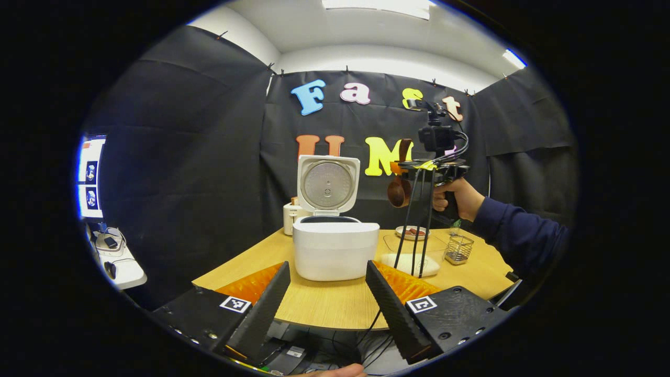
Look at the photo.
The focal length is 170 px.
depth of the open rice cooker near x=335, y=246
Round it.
approx. 37 cm
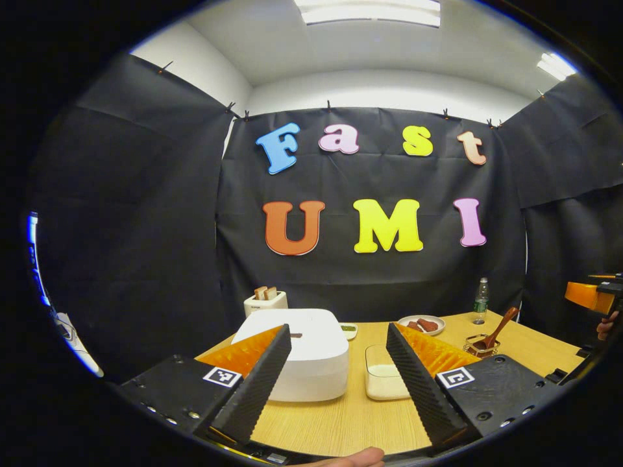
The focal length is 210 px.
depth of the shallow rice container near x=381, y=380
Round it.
approx. 32 cm
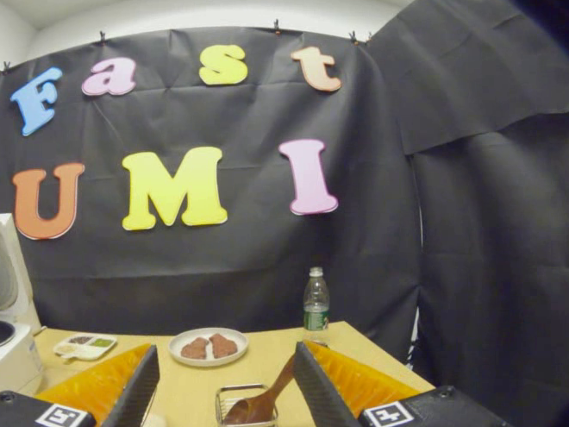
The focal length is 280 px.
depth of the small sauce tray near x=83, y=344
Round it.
approx. 52 cm
